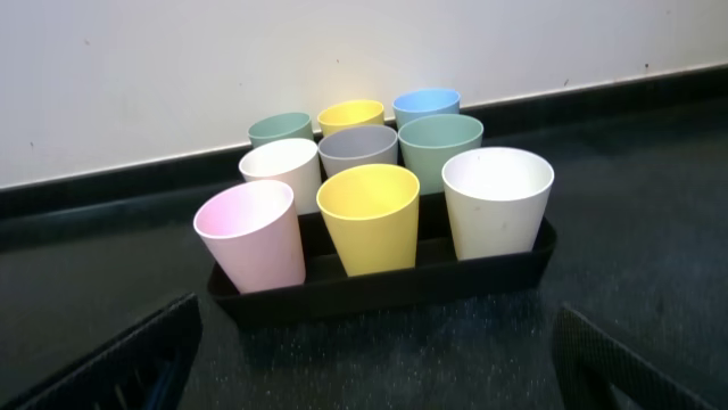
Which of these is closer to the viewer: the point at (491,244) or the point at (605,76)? The point at (491,244).
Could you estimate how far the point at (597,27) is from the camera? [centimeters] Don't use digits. Forty-seven centimetres.
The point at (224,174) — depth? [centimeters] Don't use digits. Fifty-three centimetres.
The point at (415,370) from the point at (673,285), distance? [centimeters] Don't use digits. Twenty centimetres.
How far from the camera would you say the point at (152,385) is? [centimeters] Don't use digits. Eight centimetres.
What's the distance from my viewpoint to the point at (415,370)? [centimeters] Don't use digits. Twenty-four centimetres.
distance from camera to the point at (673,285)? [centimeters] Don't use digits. Twenty-seven centimetres.
